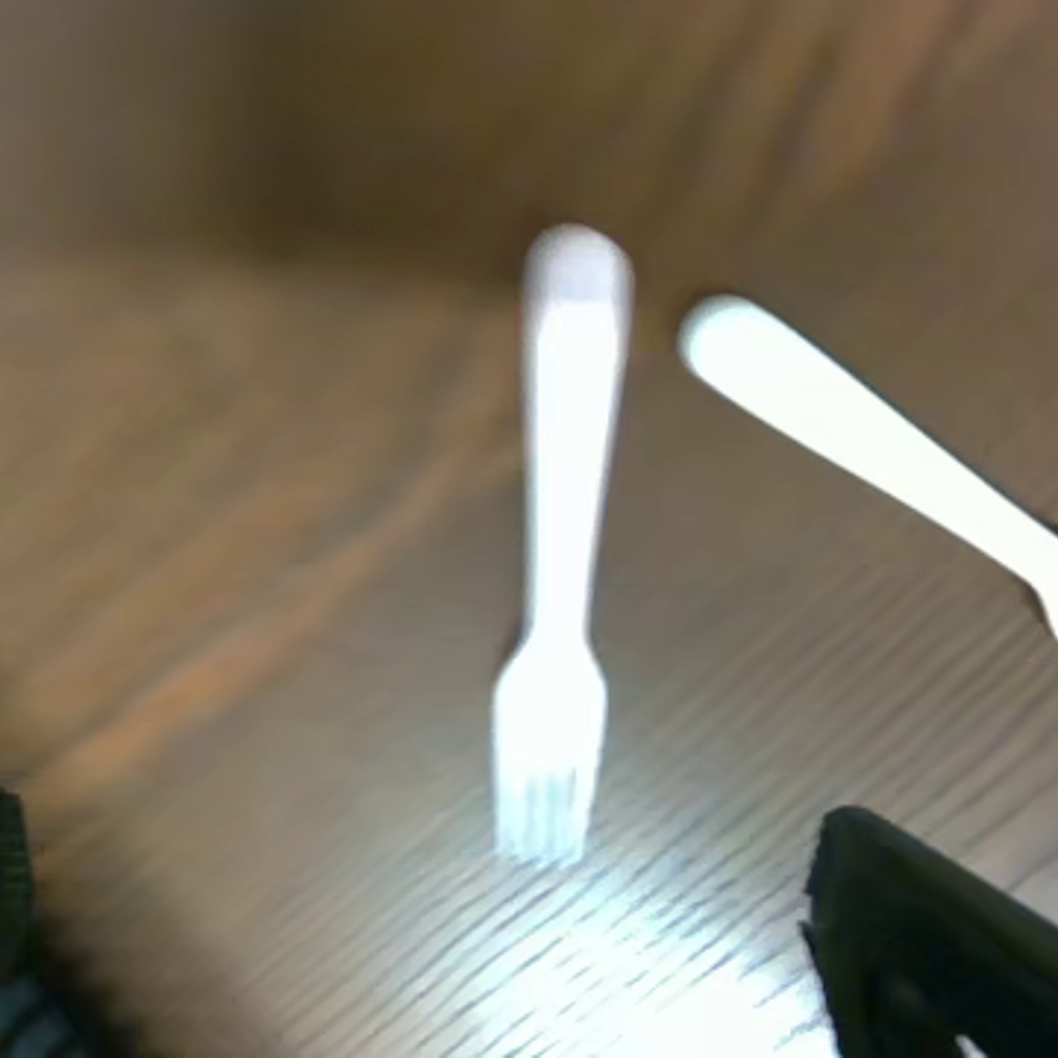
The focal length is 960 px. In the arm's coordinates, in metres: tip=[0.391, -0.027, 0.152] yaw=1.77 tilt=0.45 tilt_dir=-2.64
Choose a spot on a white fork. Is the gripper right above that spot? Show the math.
White fork: pixel (548, 695)
Spot straight below the gripper: (502, 657)
Error right in the image ≈ 0.012 m
Error up in the image ≈ -0.010 m
Image right, in the arm's axes = (cos(yaw), sin(yaw)) = (cos(1.77), sin(1.77)) = (-0.198, 0.980)
Image up, in the arm's axes = (-sin(yaw), cos(yaw)) = (-0.980, -0.198)
Move = error right × image right + error up × image up = 0.012 × (-0.198, 0.980) + (-0.010) × (-0.980, -0.198) = (0.007, 0.014) m
Goal = tip + move = (0.391, -0.027) + (0.007, 0.014) = (0.398, -0.013) m
Distance to move = √(0.007² + 0.014²) = 0.016 m
Lined up (within 0.02 m)? 0.016 < 0.02, so yes
